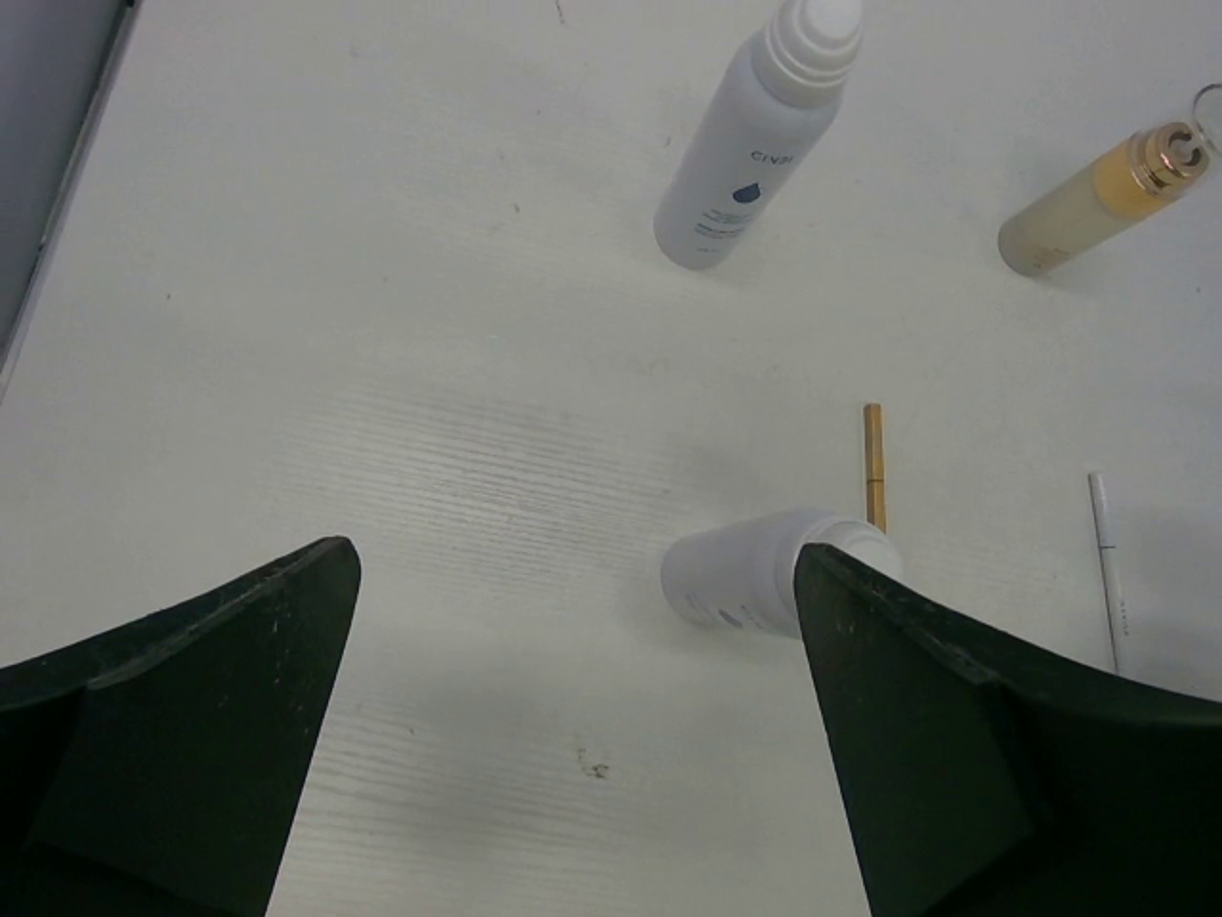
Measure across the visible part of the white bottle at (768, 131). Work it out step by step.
Physical size ≈ 4.0 cm
Endpoints: (713, 103), (808, 152)
Size in pixels = sqrt((808 - 713)^2 + (152 - 103)^2) = 107 px
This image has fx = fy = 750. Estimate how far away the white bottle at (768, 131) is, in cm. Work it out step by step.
Depth = focal length * physical size / size in pixels = 750 * 4.0 / 107 = 28.0 cm
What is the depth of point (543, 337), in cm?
36.0
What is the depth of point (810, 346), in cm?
38.2
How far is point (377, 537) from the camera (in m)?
0.332
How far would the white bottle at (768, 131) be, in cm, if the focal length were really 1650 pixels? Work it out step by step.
Depth = focal length * physical size / size in pixels = 1650 * 4.0 / 107 = 61.7 cm
